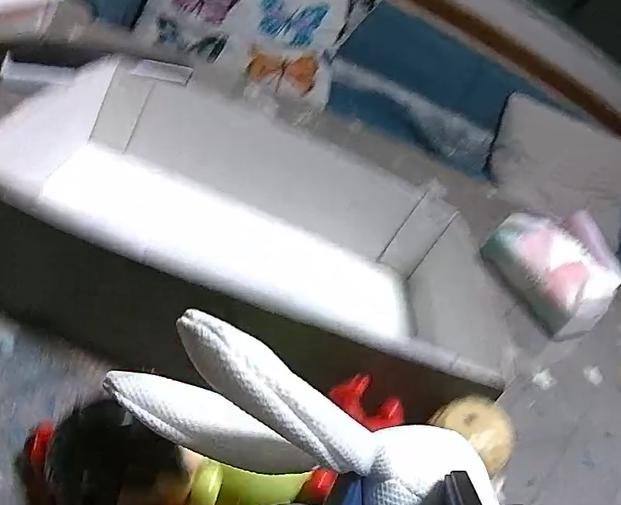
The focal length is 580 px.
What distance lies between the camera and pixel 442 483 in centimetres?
12.4

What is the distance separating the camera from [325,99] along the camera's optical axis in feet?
5.455

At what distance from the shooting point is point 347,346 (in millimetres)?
248

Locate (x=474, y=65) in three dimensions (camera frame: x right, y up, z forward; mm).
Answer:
(570, 699, 1986)

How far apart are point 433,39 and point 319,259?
1.740 meters

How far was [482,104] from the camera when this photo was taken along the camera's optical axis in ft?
6.714

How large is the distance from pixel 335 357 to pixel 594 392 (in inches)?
12.59

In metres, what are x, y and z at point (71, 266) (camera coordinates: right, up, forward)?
(-0.104, -0.003, 0.236)

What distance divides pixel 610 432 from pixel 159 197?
0.395m

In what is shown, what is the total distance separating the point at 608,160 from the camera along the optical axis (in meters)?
1.998

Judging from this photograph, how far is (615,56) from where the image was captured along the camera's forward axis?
267.4 centimetres

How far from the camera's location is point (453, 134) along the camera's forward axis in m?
2.014

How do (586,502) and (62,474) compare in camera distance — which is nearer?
(62,474)

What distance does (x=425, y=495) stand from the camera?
123 mm

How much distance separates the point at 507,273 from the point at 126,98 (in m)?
0.376

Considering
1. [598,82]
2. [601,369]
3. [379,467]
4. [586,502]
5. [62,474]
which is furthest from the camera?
[598,82]

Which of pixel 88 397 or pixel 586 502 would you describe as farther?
pixel 586 502

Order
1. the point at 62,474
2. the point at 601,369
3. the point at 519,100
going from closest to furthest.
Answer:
the point at 62,474
the point at 601,369
the point at 519,100

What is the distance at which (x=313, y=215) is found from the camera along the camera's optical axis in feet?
1.390

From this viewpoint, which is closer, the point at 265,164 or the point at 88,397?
the point at 88,397

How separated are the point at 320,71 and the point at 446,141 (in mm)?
582

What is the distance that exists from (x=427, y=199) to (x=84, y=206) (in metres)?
0.237

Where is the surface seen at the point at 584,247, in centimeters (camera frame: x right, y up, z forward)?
(26.9, 1.1, 52.8)
